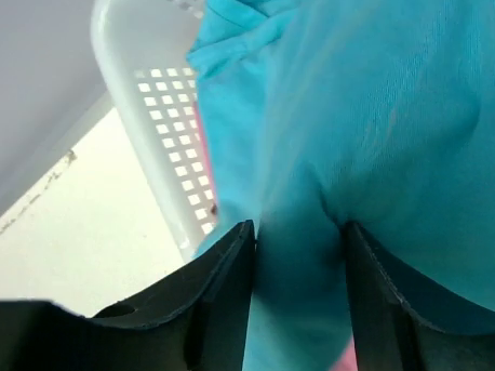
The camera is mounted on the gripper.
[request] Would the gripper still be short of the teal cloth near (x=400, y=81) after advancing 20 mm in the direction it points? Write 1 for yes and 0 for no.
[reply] 1
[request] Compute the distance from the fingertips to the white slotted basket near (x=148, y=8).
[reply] About 197 mm.
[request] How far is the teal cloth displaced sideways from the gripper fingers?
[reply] 35 mm to the right.
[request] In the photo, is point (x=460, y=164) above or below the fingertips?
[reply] Above.
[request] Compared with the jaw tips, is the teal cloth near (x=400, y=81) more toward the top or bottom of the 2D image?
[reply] Top.
